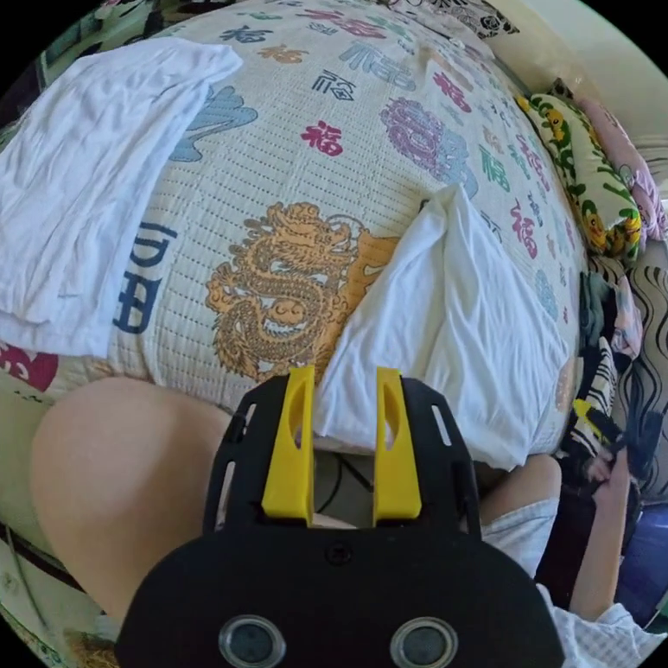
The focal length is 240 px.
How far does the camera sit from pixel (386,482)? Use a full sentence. Seen from the camera, pixel (386,482) lies at a depth of 62 mm.
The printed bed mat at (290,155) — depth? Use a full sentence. The distance from the camera to the printed bed mat at (290,155) is 200 mm.
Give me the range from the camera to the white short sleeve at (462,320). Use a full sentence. The white short sleeve at (462,320) sits 276 mm from the camera.
